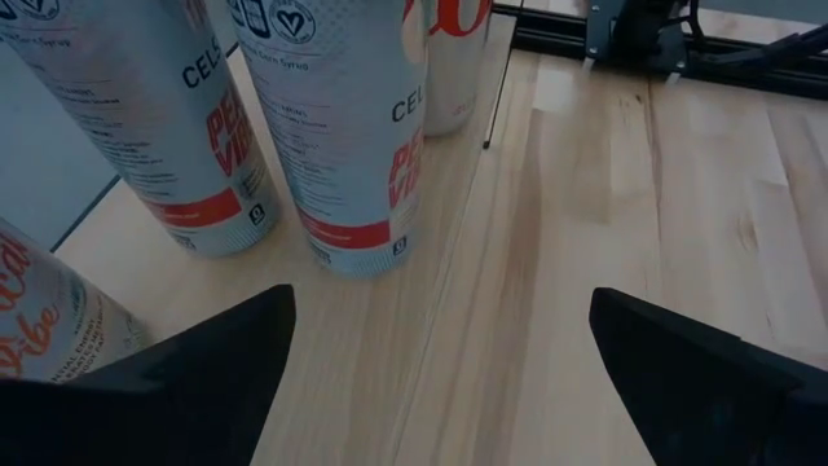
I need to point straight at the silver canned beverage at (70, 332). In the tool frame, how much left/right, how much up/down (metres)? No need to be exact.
Shift 0.12 m left and 0.02 m down.
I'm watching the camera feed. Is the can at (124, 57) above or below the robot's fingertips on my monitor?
In the picture, the can at (124, 57) is above the robot's fingertips.
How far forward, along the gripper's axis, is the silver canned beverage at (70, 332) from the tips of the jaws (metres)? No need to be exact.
Still 0.02 m.
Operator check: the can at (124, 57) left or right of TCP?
Left.
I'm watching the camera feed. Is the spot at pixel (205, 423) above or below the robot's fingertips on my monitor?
The spot at pixel (205, 423) appears below the robot's fingertips in the shot.
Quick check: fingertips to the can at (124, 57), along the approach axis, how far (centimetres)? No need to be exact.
3 cm ahead.
